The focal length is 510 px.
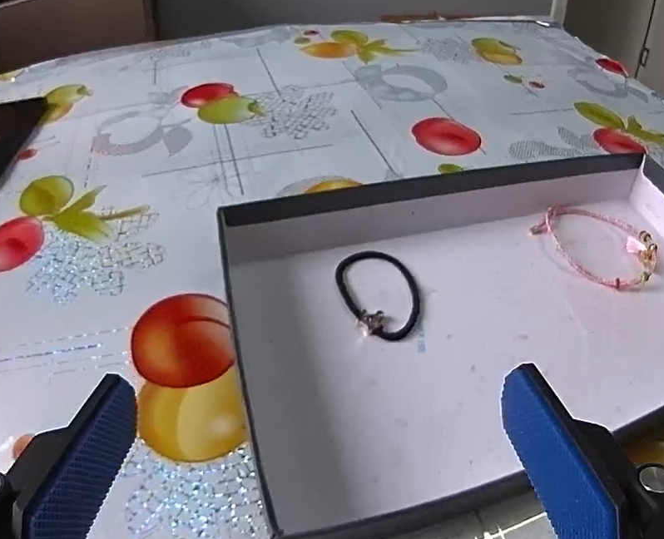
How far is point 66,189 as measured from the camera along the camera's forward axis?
341 mm

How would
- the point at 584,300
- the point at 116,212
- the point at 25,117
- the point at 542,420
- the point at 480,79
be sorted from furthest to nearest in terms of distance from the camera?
the point at 480,79 → the point at 25,117 → the point at 116,212 → the point at 584,300 → the point at 542,420

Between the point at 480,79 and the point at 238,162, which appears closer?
the point at 238,162

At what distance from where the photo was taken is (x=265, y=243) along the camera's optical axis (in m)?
0.279

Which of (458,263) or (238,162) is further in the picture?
(238,162)

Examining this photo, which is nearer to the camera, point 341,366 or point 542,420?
point 542,420

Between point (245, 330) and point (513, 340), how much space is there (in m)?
0.135

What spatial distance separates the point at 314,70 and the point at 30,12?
0.753m

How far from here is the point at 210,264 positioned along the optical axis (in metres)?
0.289

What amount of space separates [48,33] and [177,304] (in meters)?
0.922

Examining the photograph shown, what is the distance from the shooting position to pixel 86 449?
8.5 centimetres

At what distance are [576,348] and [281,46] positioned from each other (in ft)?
1.480

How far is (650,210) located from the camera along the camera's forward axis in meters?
0.317

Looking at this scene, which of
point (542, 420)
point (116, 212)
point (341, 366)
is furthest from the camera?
point (116, 212)

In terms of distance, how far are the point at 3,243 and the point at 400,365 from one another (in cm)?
26.8

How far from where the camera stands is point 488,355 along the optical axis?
0.789ft

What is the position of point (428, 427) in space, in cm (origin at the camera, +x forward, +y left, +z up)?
(21.4, -4.2, -6.9)

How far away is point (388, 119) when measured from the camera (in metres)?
0.412

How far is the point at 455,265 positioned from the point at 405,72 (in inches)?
10.91

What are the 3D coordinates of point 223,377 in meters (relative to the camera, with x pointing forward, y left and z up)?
(0.235, 0.051, -0.051)

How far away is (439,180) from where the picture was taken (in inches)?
11.12

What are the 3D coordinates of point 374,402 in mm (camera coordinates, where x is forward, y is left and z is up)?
(223, -19, -59)

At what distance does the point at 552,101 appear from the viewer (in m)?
0.455
